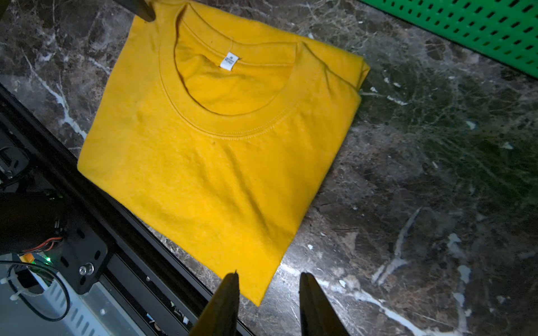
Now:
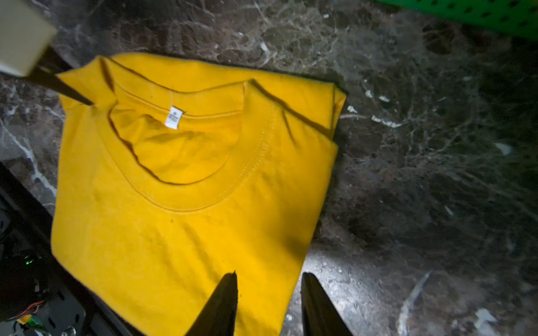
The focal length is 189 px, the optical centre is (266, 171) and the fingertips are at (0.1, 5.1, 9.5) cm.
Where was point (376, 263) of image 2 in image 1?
[382, 202]
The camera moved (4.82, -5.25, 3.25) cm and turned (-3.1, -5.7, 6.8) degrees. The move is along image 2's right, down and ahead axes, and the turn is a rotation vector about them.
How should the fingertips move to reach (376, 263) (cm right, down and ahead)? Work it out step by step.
Same point in image 1: (382, 202)
Lens distortion: small
With the camera's turn undone = (382, 202) rotated by (3.1, 5.7, -6.8) degrees = (411, 177)
Disparity in y = 177 - 263 = -86 px
Pixels from centre = 177 - 171 = 6 px
Depth = (focal length * move down - pixels from centre * move ahead) / disparity = (189 * (-5.25) - 6 * 3.25) / (-86) = (-992.25 - 19.5) / (-86) = -1011.75 / (-86) = 11.8 cm
Right of the camera: about 7.0 cm
Down from the camera: about 5.3 cm
Offset = (right, down, depth) - fingertips = (7.0, 5.3, 11.8) - (0.1, 5.1, 9.5) = (6.9, 0.2, 2.3) cm
Between the fingers? no
